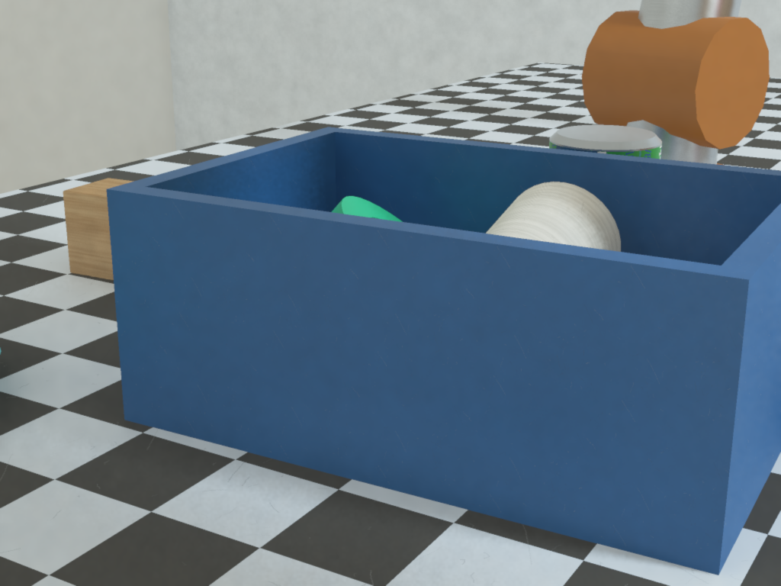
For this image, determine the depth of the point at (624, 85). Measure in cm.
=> Looks like 93.9 centimetres.
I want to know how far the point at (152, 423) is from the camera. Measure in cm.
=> Depth: 56.6 centimetres.
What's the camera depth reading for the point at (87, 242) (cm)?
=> About 80.2 centimetres from the camera.
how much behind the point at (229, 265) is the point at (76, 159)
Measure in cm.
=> 325.4 centimetres, approximately.
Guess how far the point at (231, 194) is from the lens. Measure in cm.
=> Approximately 60.5 centimetres.
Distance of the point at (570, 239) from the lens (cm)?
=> The depth is 55.5 centimetres.
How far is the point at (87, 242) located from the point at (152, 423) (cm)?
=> Best guess: 27.4 centimetres.
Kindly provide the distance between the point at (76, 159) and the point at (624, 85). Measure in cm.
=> I'd say 310.2 centimetres.
